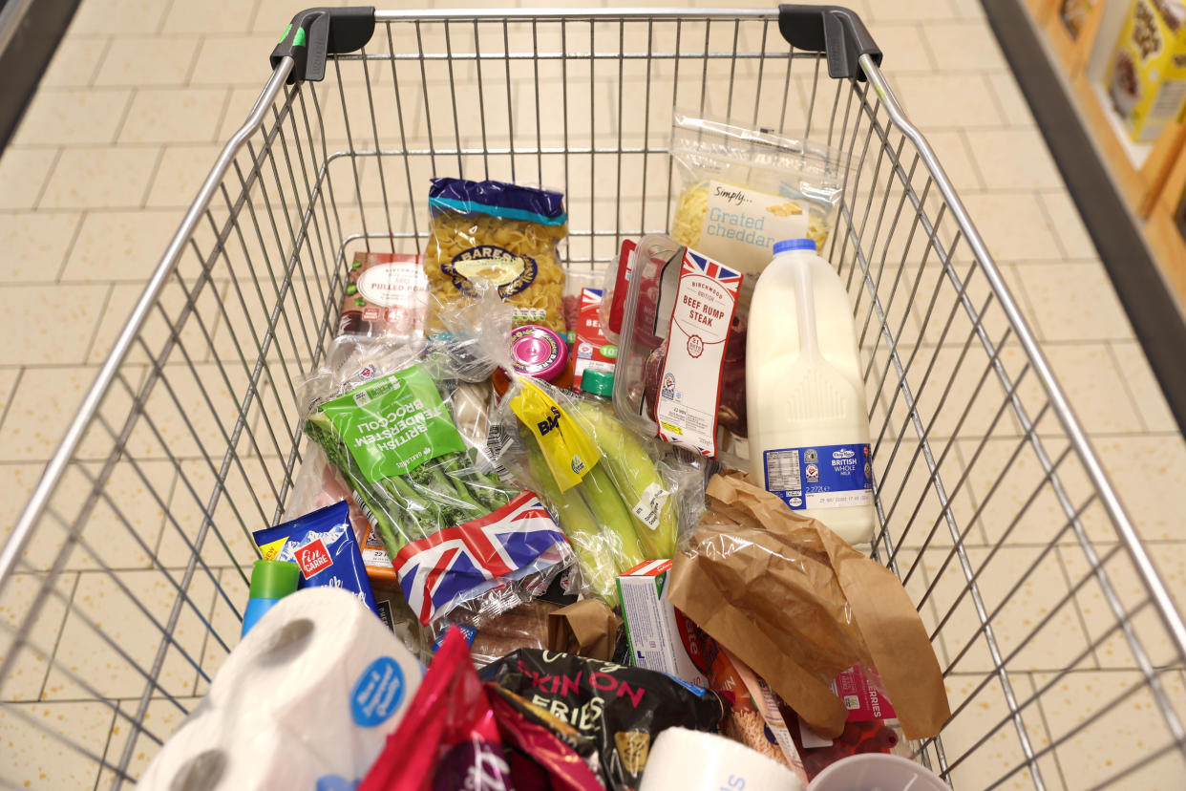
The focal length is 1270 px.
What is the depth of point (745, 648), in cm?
93.6
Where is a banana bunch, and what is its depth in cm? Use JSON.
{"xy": [608, 502], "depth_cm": 107.5}
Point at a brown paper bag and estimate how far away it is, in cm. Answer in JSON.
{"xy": [805, 609], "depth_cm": 94.1}
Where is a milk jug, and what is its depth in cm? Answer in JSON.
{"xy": [809, 393], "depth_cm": 104.2}
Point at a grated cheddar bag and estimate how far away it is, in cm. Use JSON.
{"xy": [751, 191], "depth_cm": 116.3}
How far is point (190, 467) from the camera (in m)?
1.482
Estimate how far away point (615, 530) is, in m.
1.068
